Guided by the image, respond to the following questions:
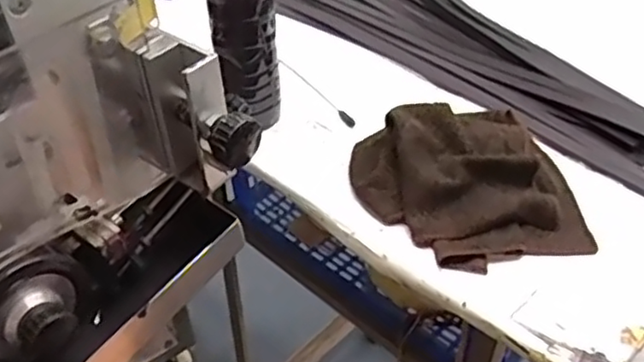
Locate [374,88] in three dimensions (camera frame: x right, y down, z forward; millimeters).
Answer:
(63, -111, 787)

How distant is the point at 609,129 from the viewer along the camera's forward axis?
616 millimetres

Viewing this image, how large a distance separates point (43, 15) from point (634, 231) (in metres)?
0.469

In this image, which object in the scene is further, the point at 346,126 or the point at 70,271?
the point at 346,126

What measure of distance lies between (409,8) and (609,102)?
0.279m

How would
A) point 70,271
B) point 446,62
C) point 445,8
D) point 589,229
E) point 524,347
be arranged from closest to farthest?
point 70,271, point 524,347, point 589,229, point 446,62, point 445,8

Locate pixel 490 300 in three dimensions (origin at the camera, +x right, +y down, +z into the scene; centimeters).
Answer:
(12.7, 9.0, 49.4)

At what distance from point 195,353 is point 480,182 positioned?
118.9cm

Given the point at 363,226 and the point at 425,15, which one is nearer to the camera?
the point at 363,226

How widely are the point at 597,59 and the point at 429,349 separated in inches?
21.92

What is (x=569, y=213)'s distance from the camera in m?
0.546

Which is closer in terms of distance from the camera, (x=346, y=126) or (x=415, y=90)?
(x=346, y=126)

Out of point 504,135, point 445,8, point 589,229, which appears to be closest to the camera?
point 589,229

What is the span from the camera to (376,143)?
23.91 inches

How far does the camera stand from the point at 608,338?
1.531 ft

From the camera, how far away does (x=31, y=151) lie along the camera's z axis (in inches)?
11.05

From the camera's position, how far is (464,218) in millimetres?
542

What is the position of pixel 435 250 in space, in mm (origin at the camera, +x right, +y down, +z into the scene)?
(91, 56, 530)

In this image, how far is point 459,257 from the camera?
1.708 ft

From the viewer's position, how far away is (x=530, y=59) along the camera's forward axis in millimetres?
704

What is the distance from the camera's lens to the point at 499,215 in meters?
0.537

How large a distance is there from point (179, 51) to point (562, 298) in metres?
0.339

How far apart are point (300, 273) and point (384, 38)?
364mm
